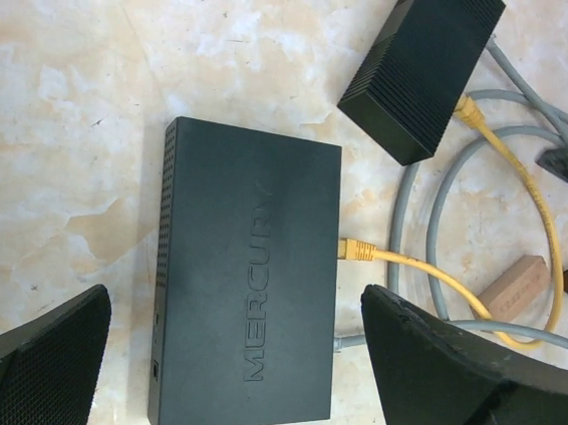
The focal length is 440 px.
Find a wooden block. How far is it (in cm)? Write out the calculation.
Position in the image: (521, 285)
Edges: (503, 273), (530, 302)
Apparent span = √((530 − 503)² + (302 − 273)²) = 40 px
Physical span ≈ 2.9 cm
Depth = focal length × physical span ÷ apparent span = 440 × 2.9 ÷ 40 = 31.9 cm
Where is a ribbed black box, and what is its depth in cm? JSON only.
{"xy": [405, 89], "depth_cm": 27.1}
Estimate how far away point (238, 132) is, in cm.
22.9
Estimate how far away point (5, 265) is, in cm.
20.7
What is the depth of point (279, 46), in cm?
26.9
